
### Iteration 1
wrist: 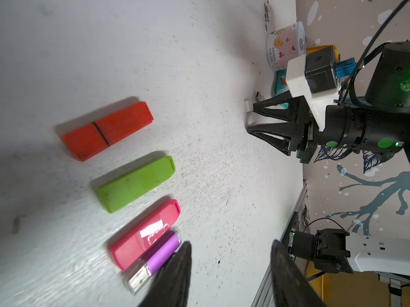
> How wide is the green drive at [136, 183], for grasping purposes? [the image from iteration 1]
Around 2.0 cm, I'd say.

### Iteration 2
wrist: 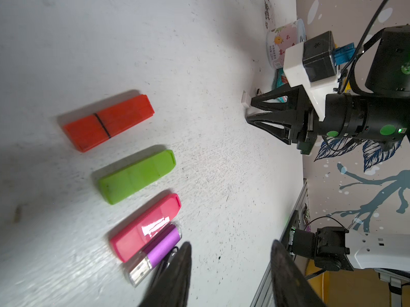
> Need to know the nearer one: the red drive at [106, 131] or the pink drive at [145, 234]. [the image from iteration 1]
It looks like the red drive is nearer.
